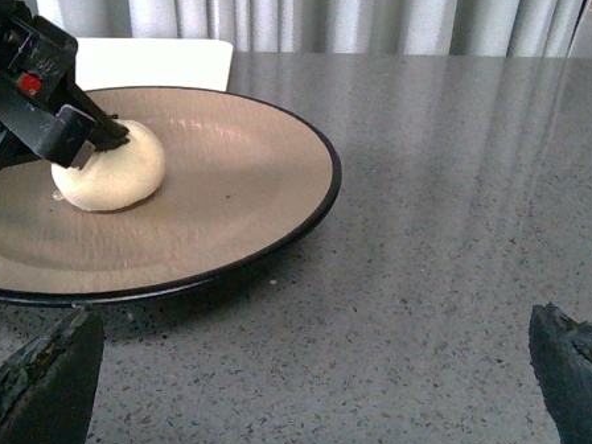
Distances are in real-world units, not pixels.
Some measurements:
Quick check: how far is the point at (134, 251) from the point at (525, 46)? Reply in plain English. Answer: Roughly 607 millimetres.
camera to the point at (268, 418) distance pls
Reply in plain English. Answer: Around 202 millimetres.
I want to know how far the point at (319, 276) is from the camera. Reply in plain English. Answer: About 277 millimetres.
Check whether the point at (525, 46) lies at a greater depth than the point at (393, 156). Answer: yes
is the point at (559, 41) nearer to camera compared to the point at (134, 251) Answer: no
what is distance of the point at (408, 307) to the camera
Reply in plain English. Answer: 261 millimetres.
